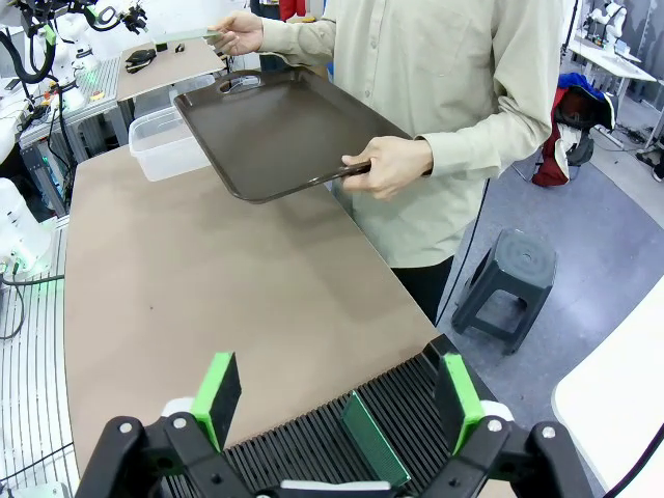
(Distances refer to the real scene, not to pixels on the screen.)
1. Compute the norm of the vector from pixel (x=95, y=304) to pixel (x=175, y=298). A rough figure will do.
17 centimetres.
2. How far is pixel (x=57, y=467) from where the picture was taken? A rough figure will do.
49 centimetres.
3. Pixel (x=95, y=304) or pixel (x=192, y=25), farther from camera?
Pixel (x=192, y=25).
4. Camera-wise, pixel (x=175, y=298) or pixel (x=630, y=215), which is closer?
Pixel (x=175, y=298).
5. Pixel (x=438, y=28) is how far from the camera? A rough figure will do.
45 centimetres.
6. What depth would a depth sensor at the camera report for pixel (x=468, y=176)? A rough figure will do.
54 centimetres.
